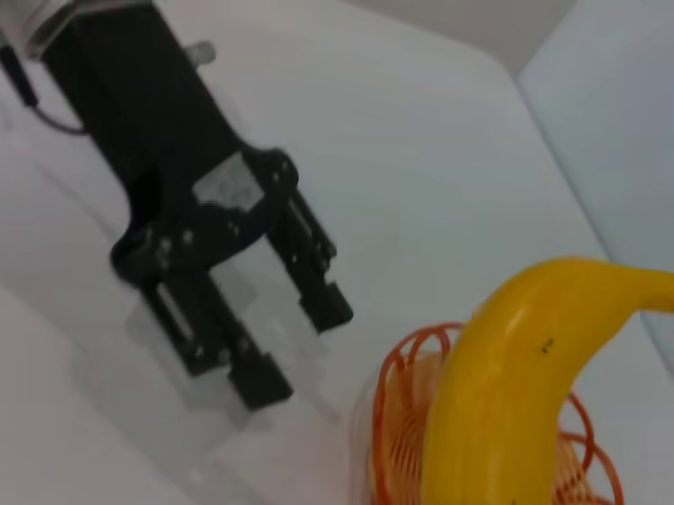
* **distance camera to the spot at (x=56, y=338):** 0.259 meters
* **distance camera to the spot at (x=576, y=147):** 0.602 meters
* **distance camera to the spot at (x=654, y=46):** 0.532 meters
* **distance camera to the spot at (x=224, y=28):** 0.449 meters
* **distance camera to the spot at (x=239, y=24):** 0.457 meters
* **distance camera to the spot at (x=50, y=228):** 0.287 meters
